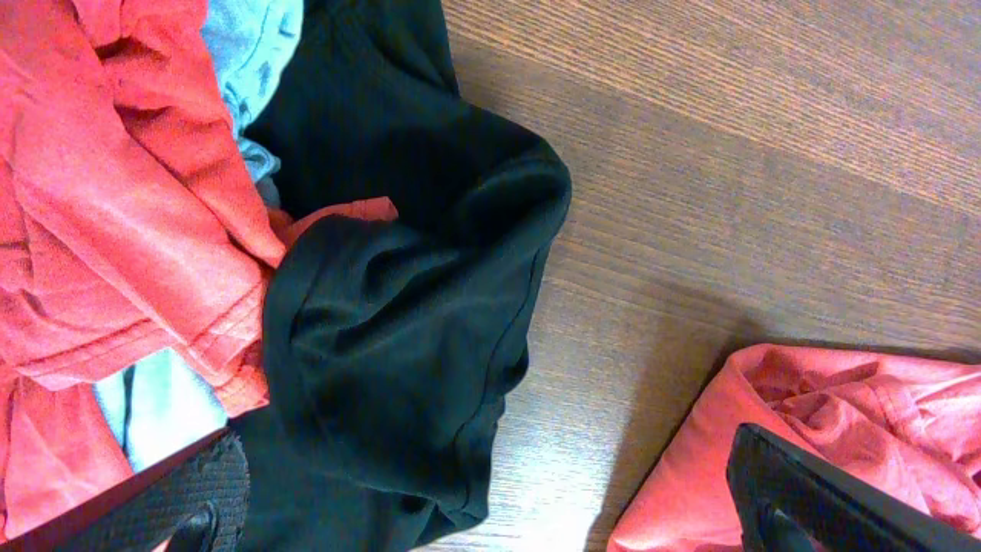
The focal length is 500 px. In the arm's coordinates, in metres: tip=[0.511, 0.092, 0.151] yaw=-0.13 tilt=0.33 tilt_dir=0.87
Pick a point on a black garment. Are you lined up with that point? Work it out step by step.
Black garment: at (399, 276)
Spot straight below the gripper: (439, 313)
Gap right in the image ≈ -0.015 m
Gap up in the image ≈ 0.017 m
Image right, in the arm's axes = (cos(yaw), sin(yaw)) = (cos(-0.13), sin(-0.13)) = (0.992, -0.130)
Image up, in the arm's axes = (-sin(yaw), cos(yaw)) = (0.130, 0.992)
Move = gap right × image right + gap up × image up = -0.015 × (0.992, -0.130) + 0.017 × (0.130, 0.992) = (-0.013, 0.019) m
Target = tip + move = (0.511, 0.092) + (-0.013, 0.019) = (0.498, 0.111) m
Distance to move = √((-0.013)² + 0.019²) = 0.023 m
Lined up (within 0.02 m)? 0.023 ≥ 0.02, so no
